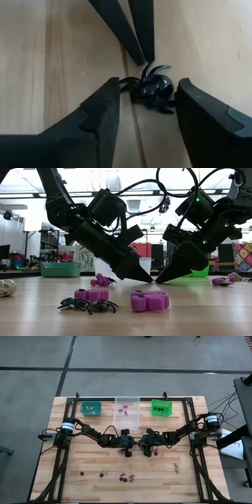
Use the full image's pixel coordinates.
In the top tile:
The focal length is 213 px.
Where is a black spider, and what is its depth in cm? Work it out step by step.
Position in the image: (151, 89)
Edge pixels: (125, 84), (173, 90)
Apparent size = sqrt((173 - 125)^2 + (90 - 84)^2) = 48 px
Actual size ≈ 2.3 cm
Distance from the camera = focal length * actual size / apparent size = 213 * 2.3 / 48 = 10.2 cm
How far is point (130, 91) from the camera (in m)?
0.103
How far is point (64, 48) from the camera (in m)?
0.113
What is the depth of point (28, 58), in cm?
11.0
